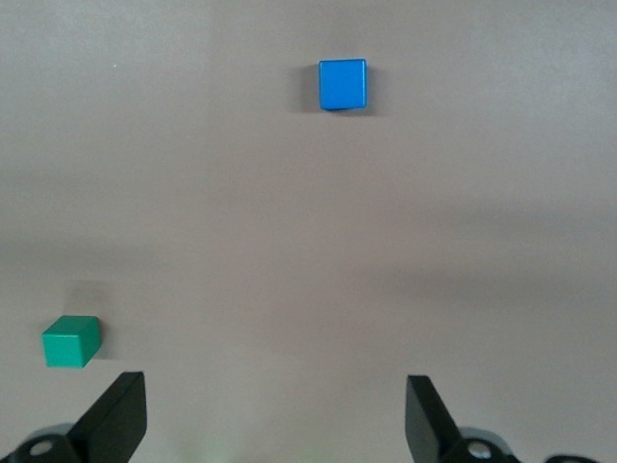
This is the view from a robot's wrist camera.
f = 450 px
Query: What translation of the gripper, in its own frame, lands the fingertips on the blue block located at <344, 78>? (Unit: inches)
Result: Right by 2.0 inches, up by 6.9 inches, forward by 12.7 inches
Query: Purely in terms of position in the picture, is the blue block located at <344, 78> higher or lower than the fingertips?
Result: Higher
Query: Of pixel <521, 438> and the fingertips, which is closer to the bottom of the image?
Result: Pixel <521, 438>
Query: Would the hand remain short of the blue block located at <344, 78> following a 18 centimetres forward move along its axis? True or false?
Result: True
